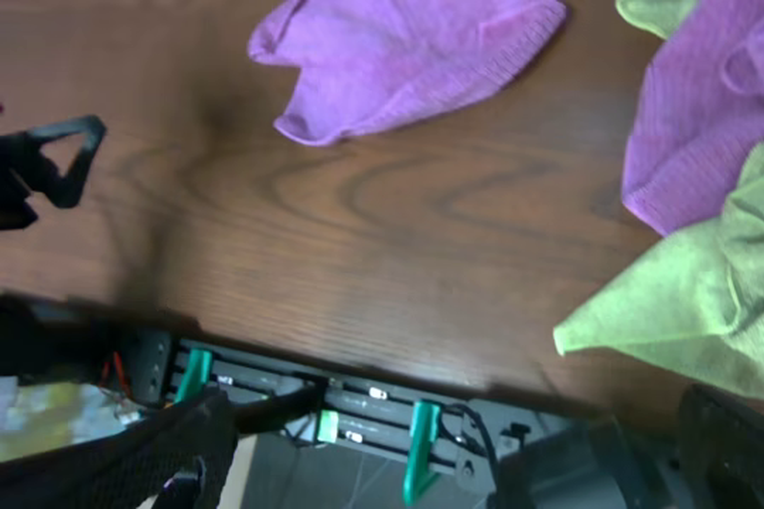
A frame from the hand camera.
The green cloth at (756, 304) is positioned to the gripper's right.
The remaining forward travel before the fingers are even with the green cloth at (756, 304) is 20.0 cm.
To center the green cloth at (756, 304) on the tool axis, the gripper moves 21.0 cm to the right and 9.2 cm down.
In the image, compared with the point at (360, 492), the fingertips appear higher.
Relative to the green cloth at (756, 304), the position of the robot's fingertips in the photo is lower.
